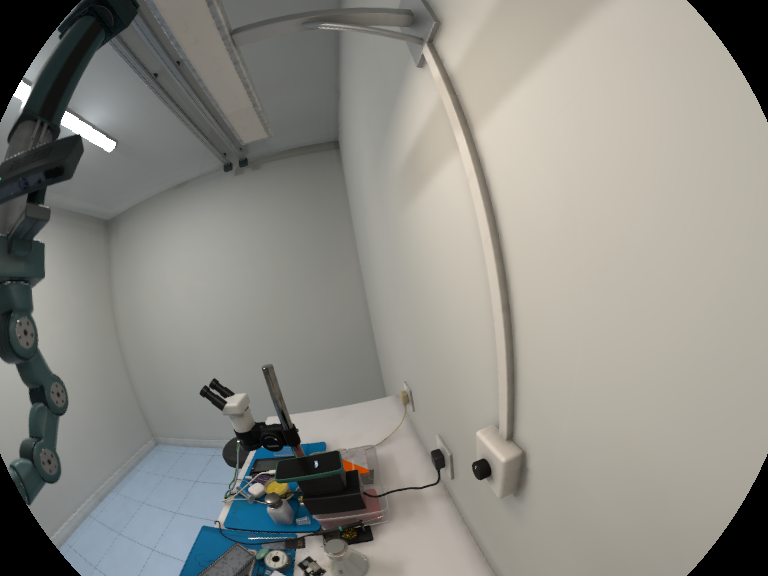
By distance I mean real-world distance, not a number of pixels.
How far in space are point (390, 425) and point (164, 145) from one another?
84.94 inches

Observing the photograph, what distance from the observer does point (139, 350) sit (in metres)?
1.581

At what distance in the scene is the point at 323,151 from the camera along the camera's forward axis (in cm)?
182.2

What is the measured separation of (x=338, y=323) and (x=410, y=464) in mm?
1353

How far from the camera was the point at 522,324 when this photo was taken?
7.29 inches

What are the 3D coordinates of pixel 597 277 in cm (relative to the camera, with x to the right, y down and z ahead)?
(11.9, -0.6, 10.5)

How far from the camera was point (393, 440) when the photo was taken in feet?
2.524

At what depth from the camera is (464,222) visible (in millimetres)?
251

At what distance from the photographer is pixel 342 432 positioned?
0.864 metres

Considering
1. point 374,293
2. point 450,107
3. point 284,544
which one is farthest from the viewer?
point 374,293

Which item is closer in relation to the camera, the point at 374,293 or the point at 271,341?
the point at 374,293

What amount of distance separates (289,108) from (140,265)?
1951mm

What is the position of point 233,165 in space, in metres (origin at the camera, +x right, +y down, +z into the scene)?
(-1.281, -1.043, 1.704)

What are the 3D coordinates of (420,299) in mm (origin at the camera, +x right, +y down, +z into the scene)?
(70, 22, 477)

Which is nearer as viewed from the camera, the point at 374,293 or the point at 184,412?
the point at 374,293

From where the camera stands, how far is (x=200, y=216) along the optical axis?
167.6 centimetres

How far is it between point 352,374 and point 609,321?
196.8 cm

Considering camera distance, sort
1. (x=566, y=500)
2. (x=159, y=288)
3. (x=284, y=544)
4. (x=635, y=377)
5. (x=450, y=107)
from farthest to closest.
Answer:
(x=159, y=288) > (x=284, y=544) > (x=450, y=107) > (x=566, y=500) > (x=635, y=377)

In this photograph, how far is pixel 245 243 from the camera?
175.4 centimetres

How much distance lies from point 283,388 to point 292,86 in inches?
84.40

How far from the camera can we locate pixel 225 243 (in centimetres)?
172.5

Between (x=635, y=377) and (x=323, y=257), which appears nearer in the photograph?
(x=635, y=377)

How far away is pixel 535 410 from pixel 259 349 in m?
2.006
